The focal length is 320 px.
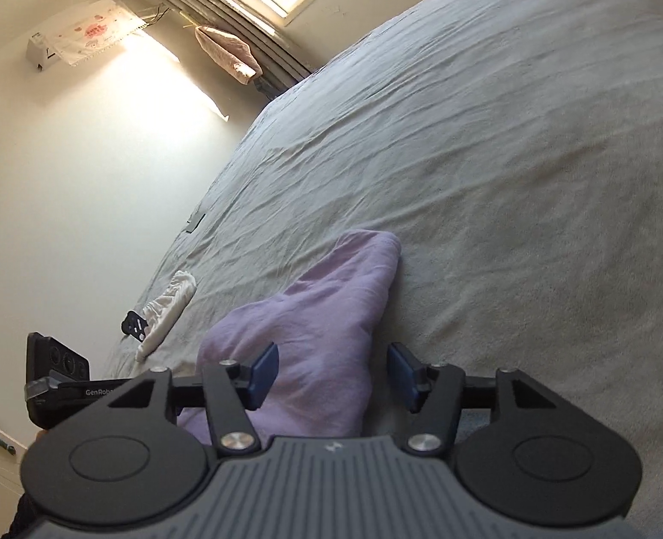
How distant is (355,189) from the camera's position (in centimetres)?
30.2

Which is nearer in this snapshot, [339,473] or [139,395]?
[339,473]

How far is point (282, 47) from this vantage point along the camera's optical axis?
83.47 inches

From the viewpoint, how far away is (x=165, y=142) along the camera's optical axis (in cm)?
184.4

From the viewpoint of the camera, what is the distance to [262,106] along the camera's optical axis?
250.3 cm

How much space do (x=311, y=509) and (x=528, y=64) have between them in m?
0.348

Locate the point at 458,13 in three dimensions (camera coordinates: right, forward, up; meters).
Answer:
(0.278, 0.486, 0.565)

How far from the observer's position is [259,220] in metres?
0.471

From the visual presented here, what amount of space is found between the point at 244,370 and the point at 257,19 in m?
2.822

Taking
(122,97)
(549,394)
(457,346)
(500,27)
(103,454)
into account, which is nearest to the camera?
(103,454)

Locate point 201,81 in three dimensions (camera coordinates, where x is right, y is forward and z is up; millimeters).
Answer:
(-1068, 2125, 1547)

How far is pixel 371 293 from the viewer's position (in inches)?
6.29

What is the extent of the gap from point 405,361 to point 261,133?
128.1cm

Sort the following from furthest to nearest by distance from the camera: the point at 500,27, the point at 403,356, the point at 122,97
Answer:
the point at 122,97, the point at 500,27, the point at 403,356

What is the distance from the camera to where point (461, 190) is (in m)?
0.192

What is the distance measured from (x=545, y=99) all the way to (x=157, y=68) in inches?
105.07

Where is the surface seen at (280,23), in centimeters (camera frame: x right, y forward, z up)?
(-42.5, 204.6, 205.2)

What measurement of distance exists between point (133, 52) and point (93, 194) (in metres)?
1.290

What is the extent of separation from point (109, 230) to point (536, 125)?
1.931 meters

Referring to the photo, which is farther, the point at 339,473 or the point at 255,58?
the point at 255,58

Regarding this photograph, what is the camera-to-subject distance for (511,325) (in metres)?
0.118

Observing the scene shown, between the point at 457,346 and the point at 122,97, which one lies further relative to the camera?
the point at 122,97

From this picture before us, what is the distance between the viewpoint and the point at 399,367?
110 mm
